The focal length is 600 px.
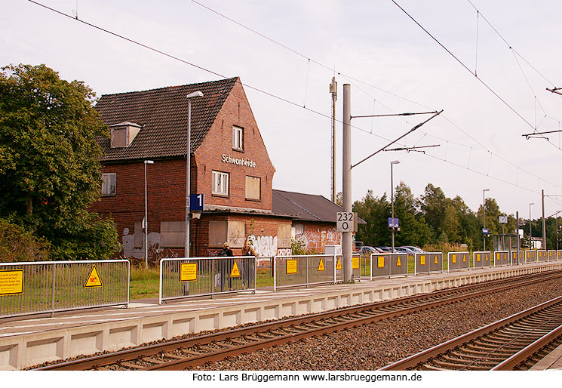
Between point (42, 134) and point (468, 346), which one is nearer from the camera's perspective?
point (468, 346)

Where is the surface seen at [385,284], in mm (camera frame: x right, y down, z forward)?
(3787, 3306, 21922)

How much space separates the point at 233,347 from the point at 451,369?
3.71 m

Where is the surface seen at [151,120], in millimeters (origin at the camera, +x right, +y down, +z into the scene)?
(-8120, -4603, 37719)

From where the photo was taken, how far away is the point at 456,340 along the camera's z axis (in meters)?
11.6

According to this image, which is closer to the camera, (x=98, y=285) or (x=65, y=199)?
(x=98, y=285)

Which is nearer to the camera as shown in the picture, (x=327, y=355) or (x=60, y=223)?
(x=327, y=355)

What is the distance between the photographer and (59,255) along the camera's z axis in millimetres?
27797

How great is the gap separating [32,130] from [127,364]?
63.3 ft

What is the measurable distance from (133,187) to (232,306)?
23174mm

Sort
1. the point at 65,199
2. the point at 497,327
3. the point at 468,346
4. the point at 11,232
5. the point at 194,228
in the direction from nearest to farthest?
the point at 468,346 < the point at 497,327 < the point at 11,232 < the point at 65,199 < the point at 194,228

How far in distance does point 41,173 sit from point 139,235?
928 centimetres

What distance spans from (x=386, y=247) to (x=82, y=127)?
1727 inches

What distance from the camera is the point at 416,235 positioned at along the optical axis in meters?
69.2

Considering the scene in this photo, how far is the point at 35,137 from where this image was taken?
1022 inches

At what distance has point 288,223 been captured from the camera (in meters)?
37.8

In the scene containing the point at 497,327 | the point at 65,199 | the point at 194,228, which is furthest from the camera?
the point at 194,228

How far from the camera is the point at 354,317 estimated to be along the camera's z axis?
1582cm

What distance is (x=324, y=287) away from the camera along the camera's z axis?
20.7 metres

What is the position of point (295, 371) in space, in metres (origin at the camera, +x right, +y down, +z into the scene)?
(0.20, 2.46, 8.35)

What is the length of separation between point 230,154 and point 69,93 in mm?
10620

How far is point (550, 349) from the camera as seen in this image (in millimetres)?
11500

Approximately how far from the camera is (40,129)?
2634 centimetres
